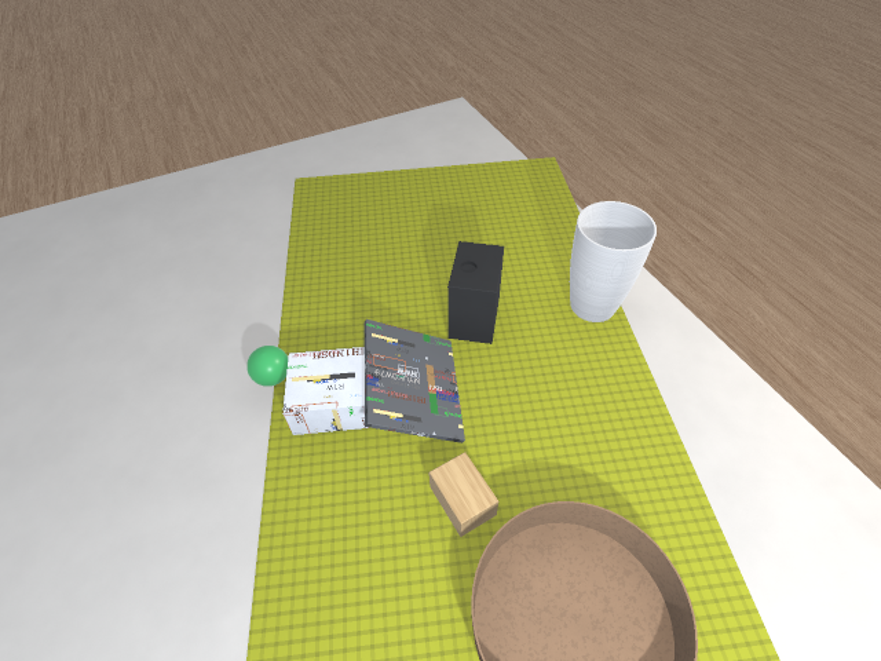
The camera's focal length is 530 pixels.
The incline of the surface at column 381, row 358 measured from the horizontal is 29°.
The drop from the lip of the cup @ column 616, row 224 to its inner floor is 4.3 inches.
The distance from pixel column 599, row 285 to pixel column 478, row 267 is 4.7 inches.
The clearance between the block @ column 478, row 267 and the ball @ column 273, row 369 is 6.4 inches.
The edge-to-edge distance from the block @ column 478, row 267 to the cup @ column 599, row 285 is 2.6 inches.
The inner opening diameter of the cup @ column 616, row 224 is 2.7 inches.
